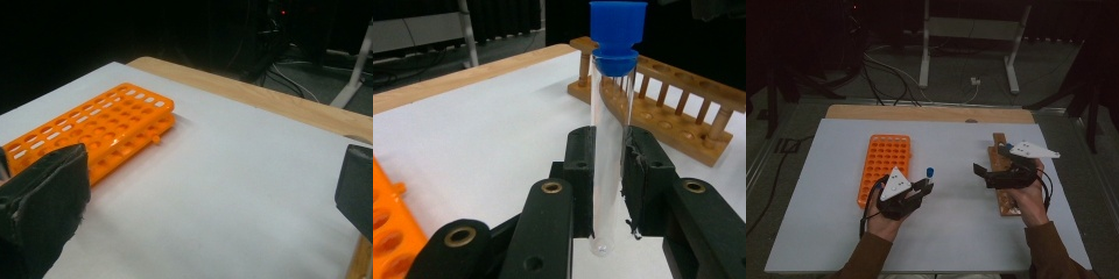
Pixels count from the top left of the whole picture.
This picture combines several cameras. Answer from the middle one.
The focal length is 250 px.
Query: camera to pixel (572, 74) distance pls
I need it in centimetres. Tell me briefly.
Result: The distance between the lens and pixel (572, 74) is 46.6 cm.
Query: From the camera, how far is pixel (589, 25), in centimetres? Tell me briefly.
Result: The camera is separated from pixel (589, 25) by 125.6 cm.
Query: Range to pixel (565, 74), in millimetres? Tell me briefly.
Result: From the lens, pixel (565, 74) is about 465 mm away.
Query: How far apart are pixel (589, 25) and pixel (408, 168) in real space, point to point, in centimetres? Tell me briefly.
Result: The Euclidean distance from pixel (589, 25) to pixel (408, 168) measures 118.9 cm.
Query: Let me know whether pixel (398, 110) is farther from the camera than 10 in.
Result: Yes.
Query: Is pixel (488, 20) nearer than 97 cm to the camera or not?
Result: No.
